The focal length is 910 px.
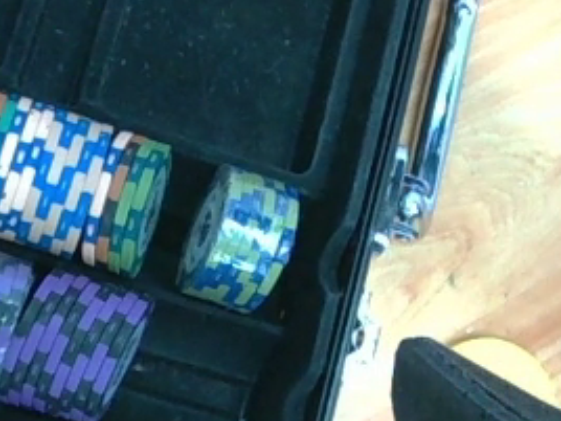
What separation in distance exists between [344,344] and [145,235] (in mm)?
64

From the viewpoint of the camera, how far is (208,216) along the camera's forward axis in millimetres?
259

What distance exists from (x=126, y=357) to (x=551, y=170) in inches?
6.99

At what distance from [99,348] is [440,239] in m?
0.139

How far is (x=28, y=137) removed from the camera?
23.2 cm

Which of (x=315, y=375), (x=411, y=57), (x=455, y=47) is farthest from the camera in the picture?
(x=455, y=47)

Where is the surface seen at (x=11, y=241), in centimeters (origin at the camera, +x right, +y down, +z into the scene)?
(-7.5, 0.9, 24.2)

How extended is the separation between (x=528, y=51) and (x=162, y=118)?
14.3cm

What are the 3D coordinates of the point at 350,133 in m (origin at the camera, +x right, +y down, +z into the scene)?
(0.020, -0.023, 0.281)

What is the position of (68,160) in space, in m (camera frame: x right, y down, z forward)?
(-0.057, -0.013, 0.234)

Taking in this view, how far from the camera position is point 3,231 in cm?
23.7

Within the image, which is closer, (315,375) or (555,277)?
(315,375)

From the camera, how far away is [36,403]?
232 millimetres

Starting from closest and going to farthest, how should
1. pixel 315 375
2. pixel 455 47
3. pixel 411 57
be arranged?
pixel 315 375
pixel 411 57
pixel 455 47

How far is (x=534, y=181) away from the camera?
0.339 metres

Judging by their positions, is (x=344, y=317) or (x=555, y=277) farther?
(x=555, y=277)

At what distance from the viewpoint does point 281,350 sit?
0.886 feet

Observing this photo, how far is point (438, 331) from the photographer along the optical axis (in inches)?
12.45

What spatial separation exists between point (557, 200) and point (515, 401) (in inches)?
9.33

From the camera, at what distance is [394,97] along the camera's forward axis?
11.10 inches

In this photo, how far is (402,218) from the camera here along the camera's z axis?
282mm
